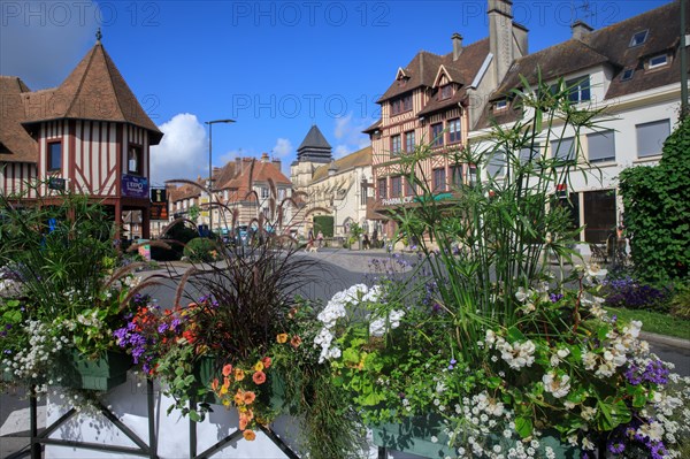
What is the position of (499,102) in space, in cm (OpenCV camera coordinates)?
(807, -660, 2527)

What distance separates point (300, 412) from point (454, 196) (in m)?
1.17

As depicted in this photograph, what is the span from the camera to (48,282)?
267cm

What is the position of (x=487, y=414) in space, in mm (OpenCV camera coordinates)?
(503, 655, 1715)

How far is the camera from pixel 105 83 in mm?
20609

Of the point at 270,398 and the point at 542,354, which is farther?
the point at 270,398

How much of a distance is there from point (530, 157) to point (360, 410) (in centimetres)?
120

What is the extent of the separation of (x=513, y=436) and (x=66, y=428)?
8.27ft

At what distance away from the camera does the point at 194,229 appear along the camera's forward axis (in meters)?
2.62

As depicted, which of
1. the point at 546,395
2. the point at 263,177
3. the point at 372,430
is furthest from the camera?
the point at 263,177

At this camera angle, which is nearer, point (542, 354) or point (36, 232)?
point (542, 354)

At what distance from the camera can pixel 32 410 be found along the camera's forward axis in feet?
9.45

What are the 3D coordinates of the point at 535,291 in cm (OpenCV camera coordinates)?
(74, 24, 190)

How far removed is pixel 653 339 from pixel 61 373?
714 centimetres

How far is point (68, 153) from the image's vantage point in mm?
18859

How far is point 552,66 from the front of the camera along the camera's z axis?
22828mm

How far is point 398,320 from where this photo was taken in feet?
6.55

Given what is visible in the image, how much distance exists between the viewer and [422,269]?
2.46 metres

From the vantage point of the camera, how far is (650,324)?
285 inches

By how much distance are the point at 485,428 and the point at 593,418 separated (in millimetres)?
353

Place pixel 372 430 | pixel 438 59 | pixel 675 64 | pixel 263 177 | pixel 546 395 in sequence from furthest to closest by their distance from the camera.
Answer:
pixel 438 59
pixel 675 64
pixel 263 177
pixel 372 430
pixel 546 395

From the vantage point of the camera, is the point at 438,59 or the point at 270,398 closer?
the point at 270,398

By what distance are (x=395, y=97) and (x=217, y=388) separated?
31.5 m
